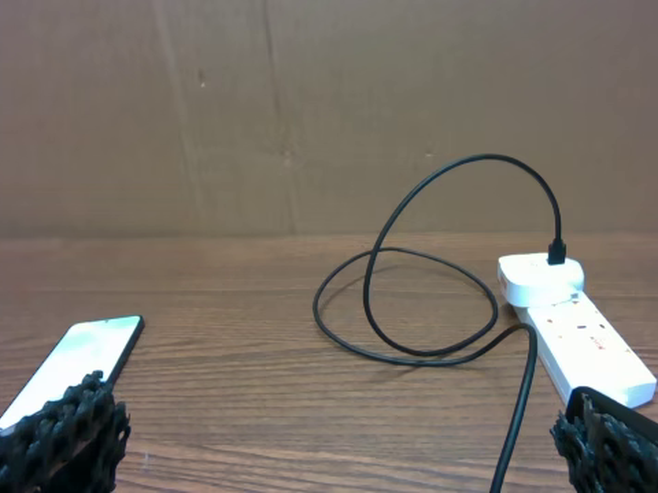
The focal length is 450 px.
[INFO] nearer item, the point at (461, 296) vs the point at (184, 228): the point at (461, 296)
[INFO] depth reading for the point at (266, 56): 56.3 centimeters
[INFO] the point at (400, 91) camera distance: 55.0 centimeters
